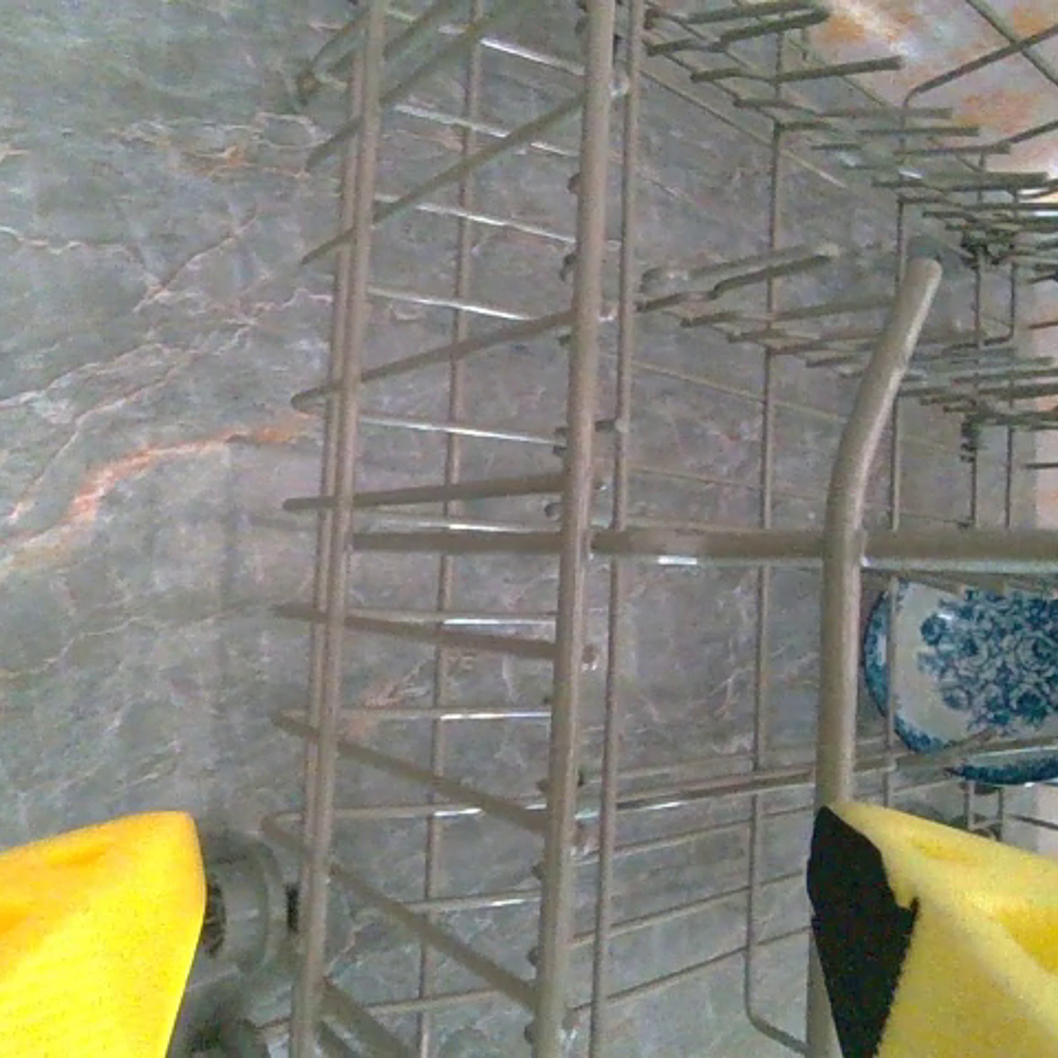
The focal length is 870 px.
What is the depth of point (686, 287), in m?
0.40
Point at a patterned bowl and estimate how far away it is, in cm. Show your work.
Location: (1003, 666)
Edges: (1007, 784), (1018, 593)
Size in pixels = √((1018 - 1007)² + (784 - 593)²) = 191 px
True size ≈ 9.7 cm
Depth = focal length · true size / size in pixels = 870 · 9.7 / 191 = 44.2 cm
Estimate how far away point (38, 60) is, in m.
0.24
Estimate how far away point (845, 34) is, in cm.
45.8
